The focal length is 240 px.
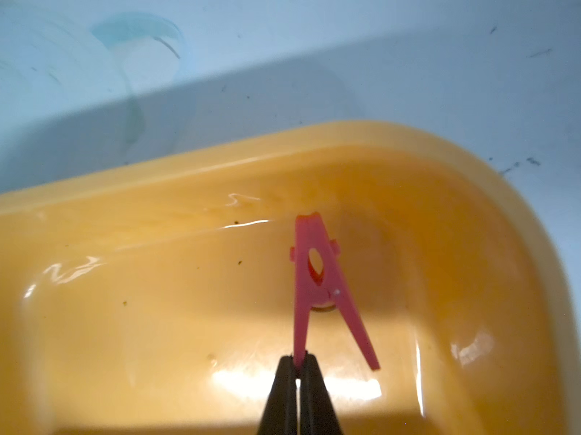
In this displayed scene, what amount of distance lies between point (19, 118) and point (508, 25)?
270 millimetres

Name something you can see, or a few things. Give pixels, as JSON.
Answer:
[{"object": "red clothespin", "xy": [312, 286]}]

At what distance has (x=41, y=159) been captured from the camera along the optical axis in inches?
5.87

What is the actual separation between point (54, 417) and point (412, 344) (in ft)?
0.683

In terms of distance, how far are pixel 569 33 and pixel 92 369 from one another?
292 mm

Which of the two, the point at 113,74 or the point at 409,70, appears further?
the point at 113,74

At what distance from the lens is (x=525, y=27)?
11.5 centimetres

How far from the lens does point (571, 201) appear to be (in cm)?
11.2

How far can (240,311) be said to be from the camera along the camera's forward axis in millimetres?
131

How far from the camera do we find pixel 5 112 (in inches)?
6.00

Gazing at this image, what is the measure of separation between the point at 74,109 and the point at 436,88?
199 millimetres

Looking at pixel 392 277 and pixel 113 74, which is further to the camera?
pixel 113 74

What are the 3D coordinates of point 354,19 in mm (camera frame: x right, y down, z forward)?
(32, -92, 125)

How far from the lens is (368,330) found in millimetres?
121

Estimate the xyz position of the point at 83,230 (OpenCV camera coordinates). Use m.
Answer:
(-0.113, 0.007, 0.135)

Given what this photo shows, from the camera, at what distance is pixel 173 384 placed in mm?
136

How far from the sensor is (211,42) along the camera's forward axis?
0.135 m
